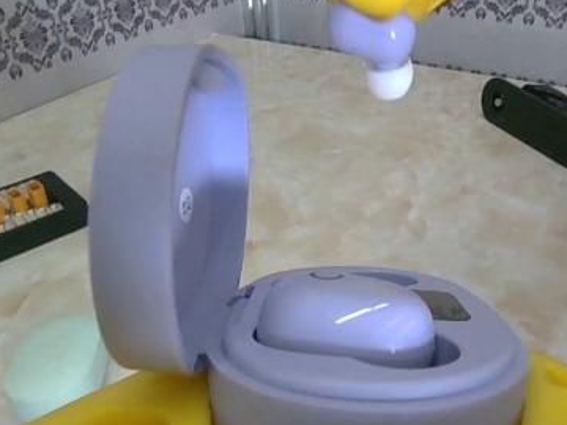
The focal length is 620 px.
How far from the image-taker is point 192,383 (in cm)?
7.9

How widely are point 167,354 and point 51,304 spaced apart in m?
0.344

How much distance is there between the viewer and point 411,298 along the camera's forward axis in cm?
7.2

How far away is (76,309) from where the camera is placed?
0.381m

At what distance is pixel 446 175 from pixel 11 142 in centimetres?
39.0

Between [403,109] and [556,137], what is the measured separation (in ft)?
0.524

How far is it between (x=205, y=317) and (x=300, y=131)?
491 millimetres

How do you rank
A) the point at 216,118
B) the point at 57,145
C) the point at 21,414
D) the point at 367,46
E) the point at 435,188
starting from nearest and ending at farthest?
the point at 216,118 < the point at 367,46 < the point at 21,414 < the point at 435,188 < the point at 57,145

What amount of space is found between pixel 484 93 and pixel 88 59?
42.8cm

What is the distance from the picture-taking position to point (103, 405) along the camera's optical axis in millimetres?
75

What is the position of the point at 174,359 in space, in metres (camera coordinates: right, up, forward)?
(-0.011, -0.015, 0.069)

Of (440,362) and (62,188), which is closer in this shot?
(440,362)

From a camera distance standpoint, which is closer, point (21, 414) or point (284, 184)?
point (21, 414)

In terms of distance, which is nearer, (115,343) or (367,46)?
(115,343)

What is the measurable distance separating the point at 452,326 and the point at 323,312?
19 mm

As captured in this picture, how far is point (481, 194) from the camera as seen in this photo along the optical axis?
0.449 m

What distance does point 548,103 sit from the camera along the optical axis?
50.6 cm

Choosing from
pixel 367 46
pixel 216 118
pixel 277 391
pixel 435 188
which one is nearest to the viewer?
pixel 277 391

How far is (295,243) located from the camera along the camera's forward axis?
1.373 ft

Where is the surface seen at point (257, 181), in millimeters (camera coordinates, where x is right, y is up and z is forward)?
(-19, 25, 492)

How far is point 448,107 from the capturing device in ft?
1.931

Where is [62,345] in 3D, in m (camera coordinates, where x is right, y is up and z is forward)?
(-0.106, -0.064, 0.319)

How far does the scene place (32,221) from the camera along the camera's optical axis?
440 millimetres
